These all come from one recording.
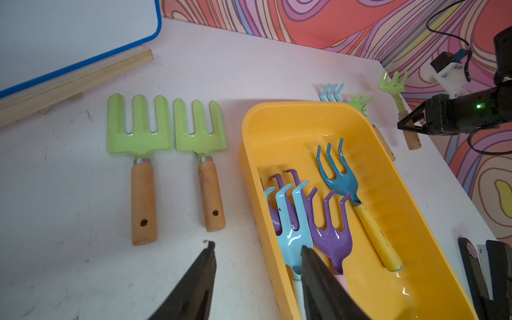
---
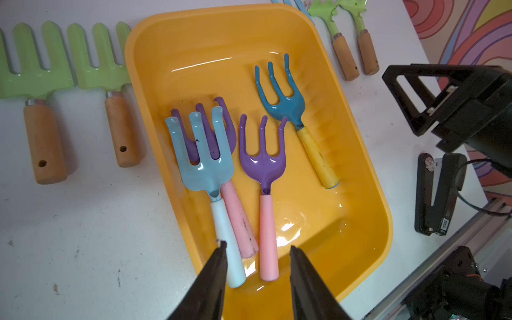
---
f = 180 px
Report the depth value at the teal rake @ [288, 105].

The z-distance from the camera to the teal rake @ [288, 105] is 11.5 inches.

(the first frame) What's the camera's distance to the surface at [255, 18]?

The z-distance from the camera to the surface at [255, 18] is 16.6 inches.

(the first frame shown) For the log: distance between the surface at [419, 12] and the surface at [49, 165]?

distance from the surface at [419, 12] to the surface at [49, 165] is roughly 36.3 inches

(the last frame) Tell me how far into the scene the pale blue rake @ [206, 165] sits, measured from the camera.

Seen from the camera, the pale blue rake @ [206, 165] lies at a depth of 8.8 inches.

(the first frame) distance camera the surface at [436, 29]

Relative to the camera, the surface at [436, 29] sits at a depth of 22.2 inches.

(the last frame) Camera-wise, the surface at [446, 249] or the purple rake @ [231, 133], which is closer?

Of the surface at [446, 249] and the purple rake @ [231, 133], the shallower in depth is the purple rake @ [231, 133].

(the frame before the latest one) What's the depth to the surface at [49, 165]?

The distance between the camera and the surface at [49, 165] comes out to 7.3 inches.

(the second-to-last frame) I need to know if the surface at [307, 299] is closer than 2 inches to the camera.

No.

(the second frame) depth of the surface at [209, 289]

The camera sees the surface at [209, 289] at a depth of 2.6 inches.

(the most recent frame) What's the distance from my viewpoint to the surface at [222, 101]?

Seen from the camera, the surface at [222, 101] lies at a depth of 10.1 inches.

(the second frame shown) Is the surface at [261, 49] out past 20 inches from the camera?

No.

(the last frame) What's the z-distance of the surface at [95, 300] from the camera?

The surface at [95, 300] has a depth from the camera of 7.6 inches.

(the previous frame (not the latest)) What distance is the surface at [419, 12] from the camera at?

The camera sees the surface at [419, 12] at a depth of 21.9 inches.

